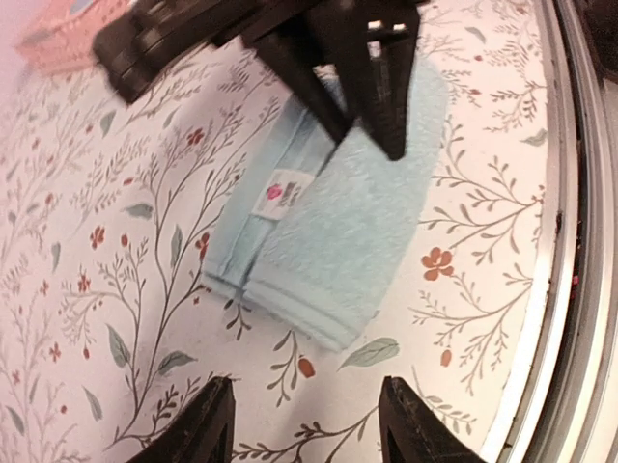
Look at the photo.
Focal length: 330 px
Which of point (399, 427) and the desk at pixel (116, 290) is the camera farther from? desk at pixel (116, 290)
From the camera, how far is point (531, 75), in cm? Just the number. 20.3
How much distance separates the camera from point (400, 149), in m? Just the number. 0.144
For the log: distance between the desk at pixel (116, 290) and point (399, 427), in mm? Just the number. 188
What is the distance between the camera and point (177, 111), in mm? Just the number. 244
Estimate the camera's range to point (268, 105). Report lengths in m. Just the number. 0.227
